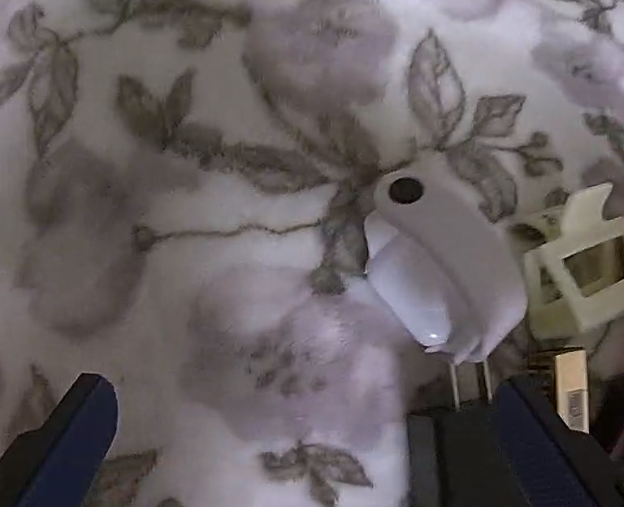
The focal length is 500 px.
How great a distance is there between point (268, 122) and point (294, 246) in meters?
0.045

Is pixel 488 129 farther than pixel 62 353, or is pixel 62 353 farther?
pixel 488 129

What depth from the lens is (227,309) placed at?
15.6 cm

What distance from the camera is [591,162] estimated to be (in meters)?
0.195

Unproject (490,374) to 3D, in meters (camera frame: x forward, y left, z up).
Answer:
(0.168, -0.064, -0.044)

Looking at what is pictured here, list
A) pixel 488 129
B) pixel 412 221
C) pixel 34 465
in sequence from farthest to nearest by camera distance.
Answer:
pixel 488 129, pixel 412 221, pixel 34 465

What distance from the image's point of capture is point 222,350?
154 millimetres

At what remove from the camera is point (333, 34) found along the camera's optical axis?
182mm

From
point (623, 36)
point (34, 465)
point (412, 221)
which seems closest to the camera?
point (34, 465)

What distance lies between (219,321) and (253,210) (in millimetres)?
38

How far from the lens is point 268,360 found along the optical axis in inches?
6.13

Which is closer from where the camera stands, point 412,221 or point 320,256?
point 412,221

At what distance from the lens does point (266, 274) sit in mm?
161

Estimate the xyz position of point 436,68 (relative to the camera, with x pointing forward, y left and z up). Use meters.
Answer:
(0.188, -0.051, 0.075)

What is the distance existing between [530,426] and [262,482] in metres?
0.091

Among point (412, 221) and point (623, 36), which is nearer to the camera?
point (412, 221)

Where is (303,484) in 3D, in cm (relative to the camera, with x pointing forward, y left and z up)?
(15.0, 0.2, -7.5)

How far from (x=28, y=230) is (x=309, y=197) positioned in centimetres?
9.7

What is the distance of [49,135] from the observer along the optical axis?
0.155m

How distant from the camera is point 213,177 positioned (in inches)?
6.43

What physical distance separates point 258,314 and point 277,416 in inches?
1.31

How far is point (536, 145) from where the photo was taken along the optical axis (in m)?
0.191
